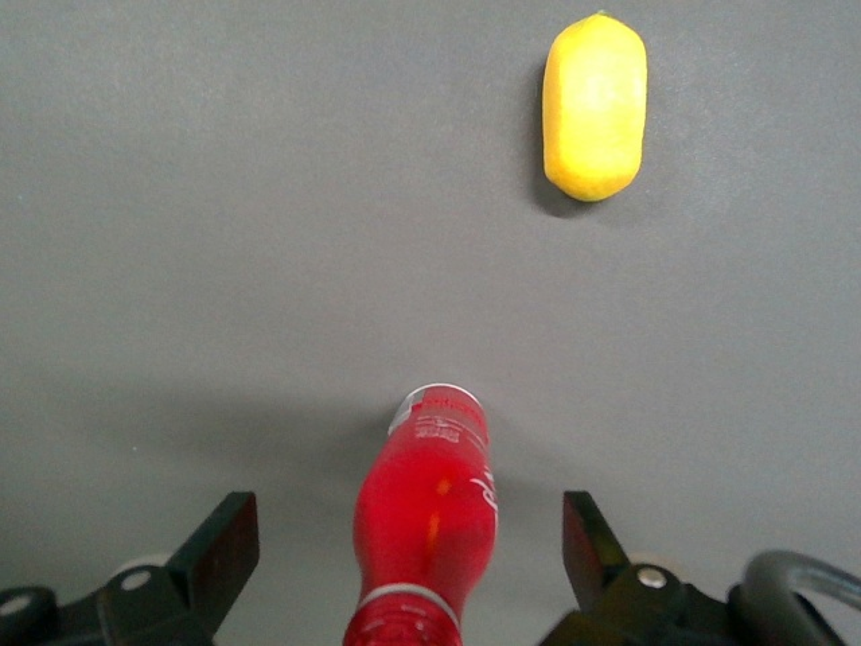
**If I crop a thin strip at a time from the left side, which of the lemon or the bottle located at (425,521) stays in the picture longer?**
the lemon

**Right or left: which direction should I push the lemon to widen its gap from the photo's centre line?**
right

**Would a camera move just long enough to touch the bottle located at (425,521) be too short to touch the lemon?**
yes

